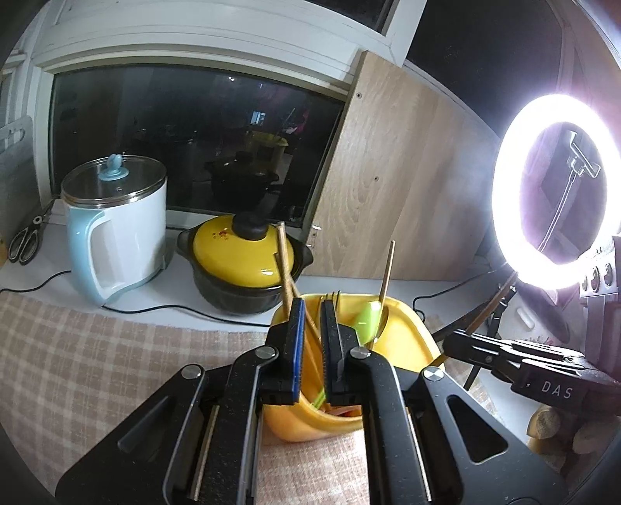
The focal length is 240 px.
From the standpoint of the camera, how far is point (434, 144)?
384 mm

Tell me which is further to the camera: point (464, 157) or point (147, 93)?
point (464, 157)

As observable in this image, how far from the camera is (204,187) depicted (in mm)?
425

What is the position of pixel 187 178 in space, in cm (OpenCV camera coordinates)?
(-23.8, -12.9, 40.5)

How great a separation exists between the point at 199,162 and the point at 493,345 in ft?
1.591

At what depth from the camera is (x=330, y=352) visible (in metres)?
0.079

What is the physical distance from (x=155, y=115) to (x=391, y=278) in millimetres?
591

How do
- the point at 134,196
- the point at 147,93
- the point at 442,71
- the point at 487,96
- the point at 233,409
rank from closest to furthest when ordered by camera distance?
the point at 233,409 → the point at 134,196 → the point at 147,93 → the point at 442,71 → the point at 487,96

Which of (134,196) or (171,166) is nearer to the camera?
(134,196)

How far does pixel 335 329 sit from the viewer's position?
3.64 inches

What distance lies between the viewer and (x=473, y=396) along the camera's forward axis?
288 mm

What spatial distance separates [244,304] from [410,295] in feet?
1.237

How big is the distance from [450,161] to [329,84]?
28.8cm

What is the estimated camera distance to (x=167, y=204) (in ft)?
1.382

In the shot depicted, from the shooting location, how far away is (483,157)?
43.8 cm

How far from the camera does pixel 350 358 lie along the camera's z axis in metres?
0.075

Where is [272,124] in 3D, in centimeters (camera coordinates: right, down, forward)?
(-7.0, -21.8, 38.7)

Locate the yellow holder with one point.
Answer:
(408, 330)
